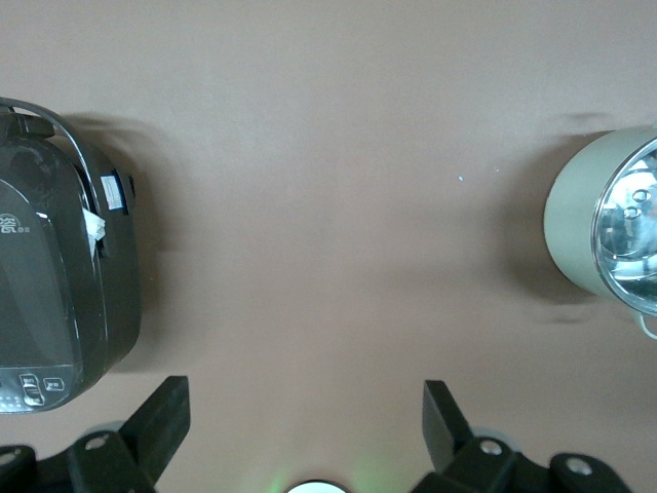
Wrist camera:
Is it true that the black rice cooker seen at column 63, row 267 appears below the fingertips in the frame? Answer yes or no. no
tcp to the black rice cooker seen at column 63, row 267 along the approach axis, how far roughly 11.0 inches
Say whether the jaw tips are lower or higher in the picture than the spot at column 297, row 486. higher
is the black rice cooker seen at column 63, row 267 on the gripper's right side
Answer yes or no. no
